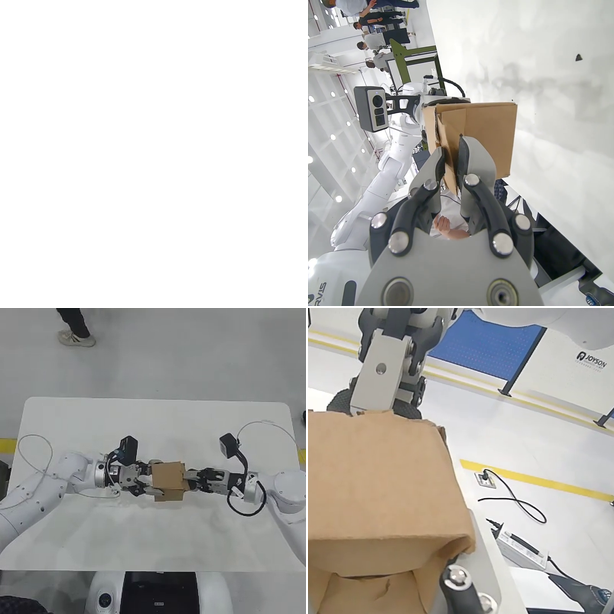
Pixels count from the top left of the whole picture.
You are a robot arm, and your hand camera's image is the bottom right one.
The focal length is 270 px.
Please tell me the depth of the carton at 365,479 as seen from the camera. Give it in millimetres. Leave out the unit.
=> 101
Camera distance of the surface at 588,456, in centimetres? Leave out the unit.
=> 297
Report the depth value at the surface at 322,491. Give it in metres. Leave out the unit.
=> 0.09
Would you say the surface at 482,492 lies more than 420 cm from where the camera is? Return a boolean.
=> false
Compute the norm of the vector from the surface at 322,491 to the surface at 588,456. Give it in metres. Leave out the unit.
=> 3.12
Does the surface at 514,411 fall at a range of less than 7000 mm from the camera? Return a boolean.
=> true
